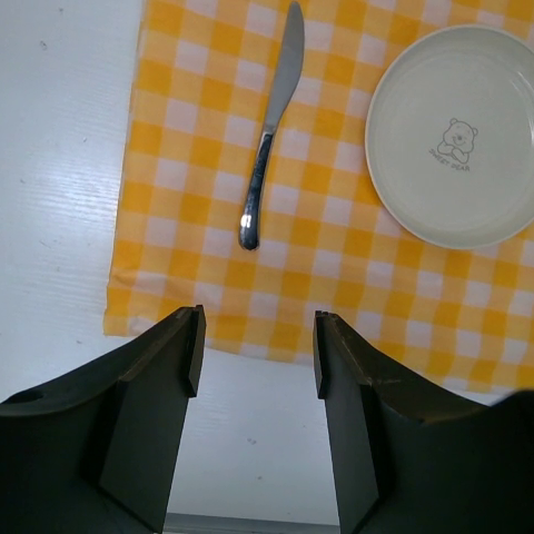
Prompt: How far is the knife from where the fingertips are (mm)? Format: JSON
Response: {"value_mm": 309}

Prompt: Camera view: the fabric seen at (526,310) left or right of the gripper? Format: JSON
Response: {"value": "right"}

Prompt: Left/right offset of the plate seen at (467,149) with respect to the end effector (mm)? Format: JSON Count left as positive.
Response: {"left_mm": -189}

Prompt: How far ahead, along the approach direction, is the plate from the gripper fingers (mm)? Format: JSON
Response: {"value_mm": 272}

